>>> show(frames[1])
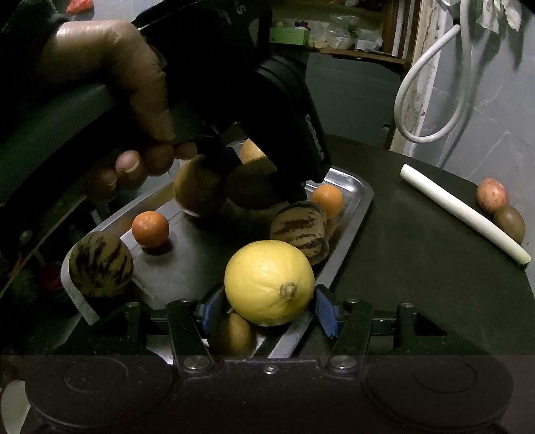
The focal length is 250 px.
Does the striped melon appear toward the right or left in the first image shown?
left

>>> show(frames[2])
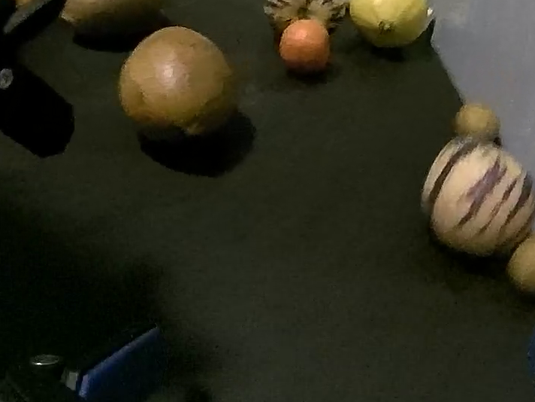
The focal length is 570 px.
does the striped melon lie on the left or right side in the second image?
right

